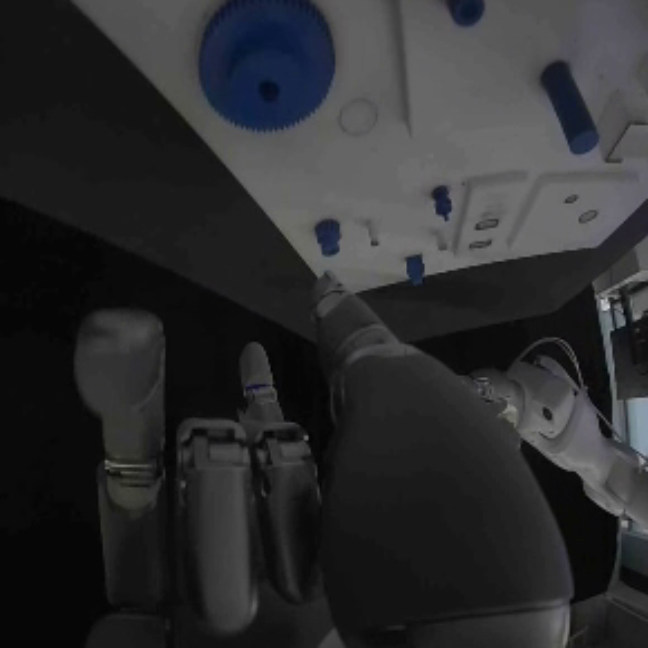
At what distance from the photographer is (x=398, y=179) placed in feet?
0.71

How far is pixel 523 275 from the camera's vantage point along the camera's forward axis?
0.41 meters

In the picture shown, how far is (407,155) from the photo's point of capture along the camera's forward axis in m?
0.20

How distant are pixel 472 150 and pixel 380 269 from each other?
0.565 ft

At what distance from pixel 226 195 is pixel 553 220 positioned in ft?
1.00

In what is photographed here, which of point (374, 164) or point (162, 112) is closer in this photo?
point (162, 112)

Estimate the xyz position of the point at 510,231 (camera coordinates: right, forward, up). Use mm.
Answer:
(198, 285, 87)

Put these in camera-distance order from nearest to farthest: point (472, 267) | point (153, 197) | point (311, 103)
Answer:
point (311, 103)
point (153, 197)
point (472, 267)

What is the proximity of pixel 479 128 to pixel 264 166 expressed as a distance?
0.14 metres

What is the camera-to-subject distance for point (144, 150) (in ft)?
0.52

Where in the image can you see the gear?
(267, 56)

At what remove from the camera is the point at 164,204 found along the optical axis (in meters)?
0.20

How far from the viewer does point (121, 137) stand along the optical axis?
0.474 ft

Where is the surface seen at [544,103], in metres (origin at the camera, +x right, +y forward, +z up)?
(0.123, 0.132, 0.107)

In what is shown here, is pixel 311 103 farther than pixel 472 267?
No

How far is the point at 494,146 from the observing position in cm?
18.5

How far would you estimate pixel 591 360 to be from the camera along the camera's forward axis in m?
1.01

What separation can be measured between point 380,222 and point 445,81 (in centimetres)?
13.8
